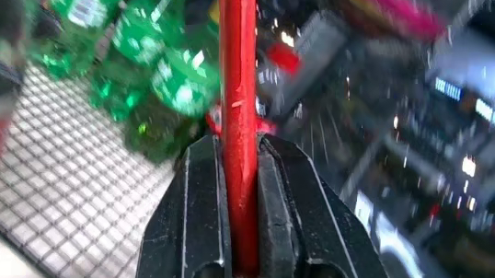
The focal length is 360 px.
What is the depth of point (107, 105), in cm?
35.7
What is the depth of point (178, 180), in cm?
7.4
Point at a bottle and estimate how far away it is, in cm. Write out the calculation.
Location: (150, 26)
Edge pixels: (118, 21), (162, 52)
Size in the image = sqrt((162 - 118)^2 + (52 - 21)^2) = 54 px
Physical size: about 4.9 cm
Depth = focal length * physical size / size in the image = 360 * 4.9 / 54 = 32.7 cm
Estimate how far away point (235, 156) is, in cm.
7.4
